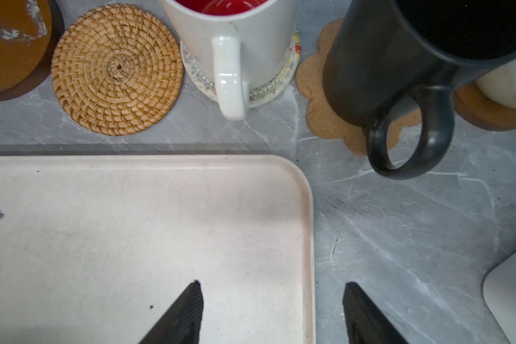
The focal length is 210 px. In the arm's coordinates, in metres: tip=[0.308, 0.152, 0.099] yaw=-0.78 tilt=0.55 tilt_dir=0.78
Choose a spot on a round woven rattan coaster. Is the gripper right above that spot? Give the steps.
Round woven rattan coaster: pixel (117, 61)
Going straight down, the gripper lands at: (273, 245)
Offset right in the image ~ -0.133 m
Offset up in the image ~ 0.146 m
Image right, in the arm's axes = (cos(yaw), sin(yaw)) = (cos(-0.78), sin(-0.78)) = (0.711, -0.703)
Image up, in the arm's axes = (-sin(yaw), cos(yaw)) = (0.703, 0.711)
Move = offset right * image right + offset up * image up = -0.133 * (0.711, -0.703) + 0.146 * (0.703, 0.711) = (0.008, 0.197) m
New position = tip + move = (0.308, 0.152) + (0.008, 0.197) = (0.316, 0.349) m
Distance to move = sqrt(0.008**2 + 0.197**2) = 0.197 m
Lined up (within 0.02 m)? 0.197 >= 0.02, so no
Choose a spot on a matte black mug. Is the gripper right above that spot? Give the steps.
Matte black mug: pixel (420, 40)
Going straight down, the gripper lands at: (273, 245)
Offset right in the image ~ 0.061 m
Offset up in the image ~ 0.101 m
Image right, in the arm's axes = (cos(yaw), sin(yaw)) = (cos(-0.78), sin(-0.78)) = (0.711, -0.703)
Image up, in the arm's axes = (-sin(yaw), cos(yaw)) = (0.703, 0.711)
Move = offset right * image right + offset up * image up = 0.061 * (0.711, -0.703) + 0.101 * (0.703, 0.711) = (0.114, 0.029) m
New position = tip + move = (0.308, 0.152) + (0.114, 0.029) = (0.422, 0.181) m
Distance to move = sqrt(0.114**2 + 0.029**2) = 0.118 m
Lined up (within 0.02 m)? 0.118 >= 0.02, so no
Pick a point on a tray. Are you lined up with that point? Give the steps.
Tray: pixel (100, 233)
Going straight down, the gripper lands at: (273, 245)
Offset right in the image ~ -0.140 m
Offset up in the image ~ 0.009 m
Image right, in the arm's axes = (cos(yaw), sin(yaw)) = (cos(-0.78), sin(-0.78)) = (0.711, -0.703)
Image up, in the arm's axes = (-sin(yaw), cos(yaw)) = (0.703, 0.711)
Move = offset right * image right + offset up * image up = -0.140 * (0.711, -0.703) + 0.009 * (0.703, 0.711) = (-0.093, 0.105) m
New position = tip + move = (0.308, 0.152) + (-0.093, 0.105) = (0.215, 0.257) m
Distance to move = sqrt((-0.093)**2 + 0.105**2) = 0.140 m
Lined up (within 0.02 m)? 0.140 >= 0.02, so no
